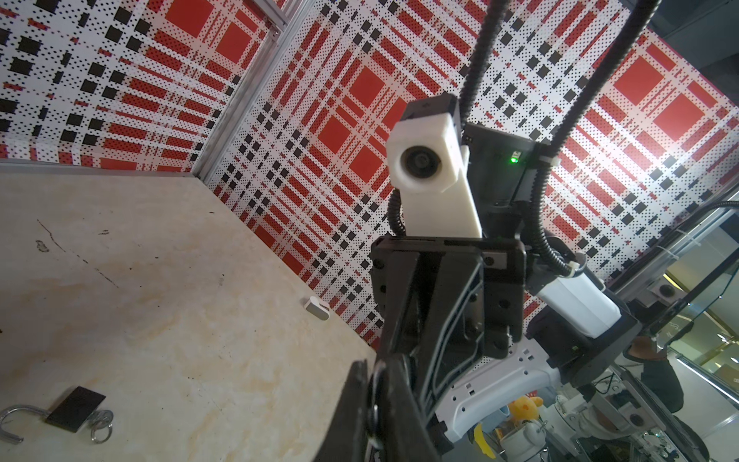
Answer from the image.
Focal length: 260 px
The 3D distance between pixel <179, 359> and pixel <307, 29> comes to 0.73m.
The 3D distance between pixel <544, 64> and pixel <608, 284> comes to 0.51m.
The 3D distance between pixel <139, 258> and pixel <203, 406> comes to 0.26m.
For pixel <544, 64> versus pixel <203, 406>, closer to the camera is pixel <203, 406>.
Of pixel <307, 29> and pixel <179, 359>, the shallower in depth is pixel <179, 359>.
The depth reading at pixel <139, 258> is 0.44m.
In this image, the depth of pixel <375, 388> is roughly 0.08m.
